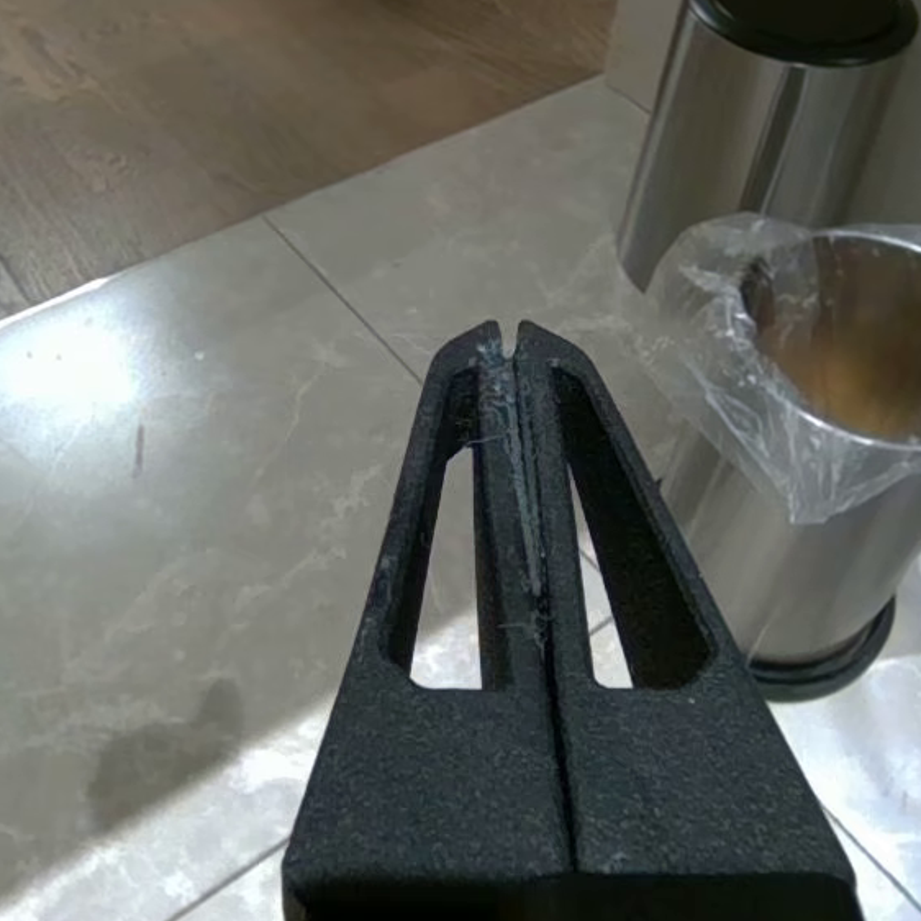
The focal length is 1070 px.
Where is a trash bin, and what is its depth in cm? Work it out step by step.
Position in the image: (798, 27)
Opposite edges: (657, 98), (864, 156)
Size in the image = sqrt((864 - 657)^2 + (156 - 98)^2) = 215 px
True size ≈ 19.6 cm
Distance = focal length * true size / size in the image = 1070 * 19.6 / 215 = 97.5 cm
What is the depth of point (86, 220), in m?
1.208
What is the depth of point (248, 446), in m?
0.999
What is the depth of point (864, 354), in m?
0.795
